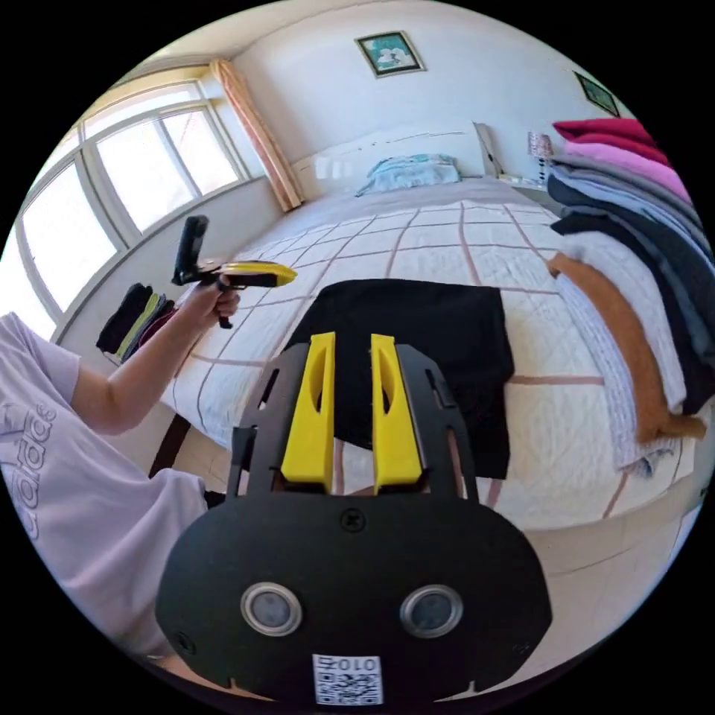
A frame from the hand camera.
A string stretched from the surface at (x=518, y=436) to the black short sleeve near (x=418, y=335) would measure 8 inches.
Of the surface at (x=282, y=236) and the black short sleeve near (x=418, y=335), the camera is farther from the surface at (x=282, y=236).
The 3D distance between the surface at (x=508, y=504) and the surface at (x=468, y=313) comes to 11 inches.
The camera sees the surface at (x=508, y=504) at a depth of 7 inches.
